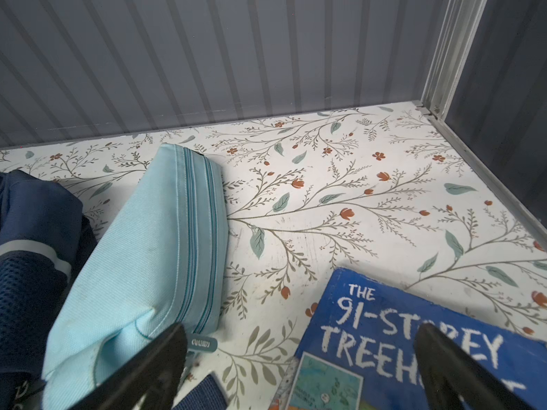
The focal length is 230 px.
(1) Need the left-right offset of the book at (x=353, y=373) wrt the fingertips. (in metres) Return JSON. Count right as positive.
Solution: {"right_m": 0.031}
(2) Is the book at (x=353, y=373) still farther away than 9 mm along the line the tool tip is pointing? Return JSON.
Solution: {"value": true}
